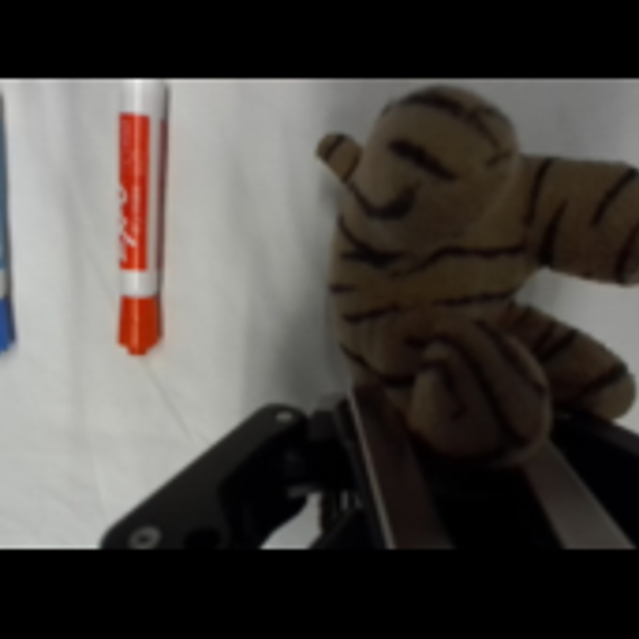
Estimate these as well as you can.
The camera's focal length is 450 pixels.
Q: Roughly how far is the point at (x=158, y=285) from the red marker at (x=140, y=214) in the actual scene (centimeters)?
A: About 3.4 cm.
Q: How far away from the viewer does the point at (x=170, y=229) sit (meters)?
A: About 0.206 m.
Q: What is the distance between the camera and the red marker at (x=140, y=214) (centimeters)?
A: About 19.2 cm.
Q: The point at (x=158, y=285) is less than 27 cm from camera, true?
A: Yes.
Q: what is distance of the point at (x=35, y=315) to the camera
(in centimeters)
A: About 21.7 cm.
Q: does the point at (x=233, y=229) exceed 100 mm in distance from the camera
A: Yes.
